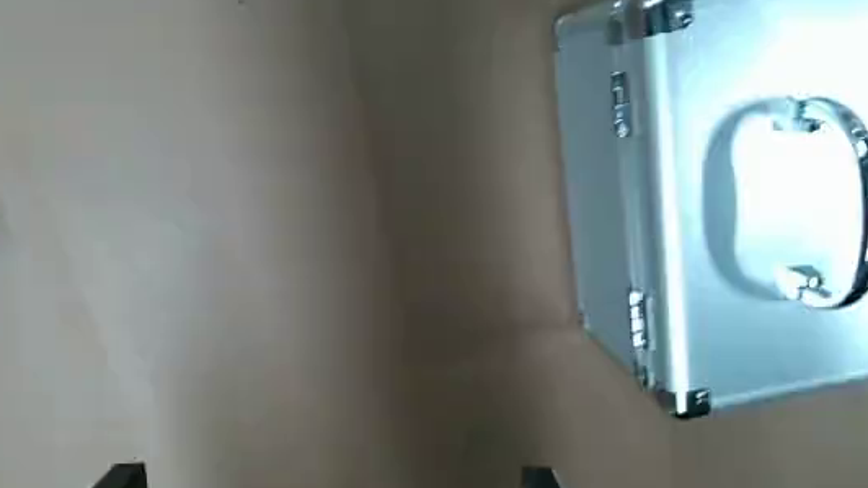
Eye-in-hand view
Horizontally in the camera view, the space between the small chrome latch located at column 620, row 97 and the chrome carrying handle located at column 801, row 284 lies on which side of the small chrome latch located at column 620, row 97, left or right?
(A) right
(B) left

A

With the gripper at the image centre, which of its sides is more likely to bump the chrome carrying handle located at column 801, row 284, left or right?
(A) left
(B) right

B

